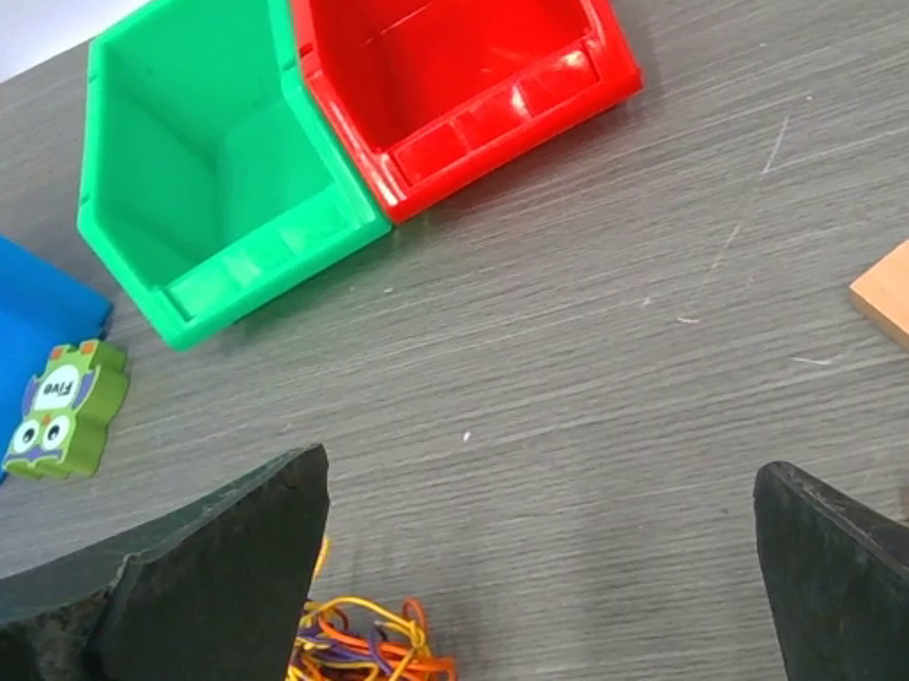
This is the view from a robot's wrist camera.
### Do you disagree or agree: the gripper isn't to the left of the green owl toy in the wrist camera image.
agree

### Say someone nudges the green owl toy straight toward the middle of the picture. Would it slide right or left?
right

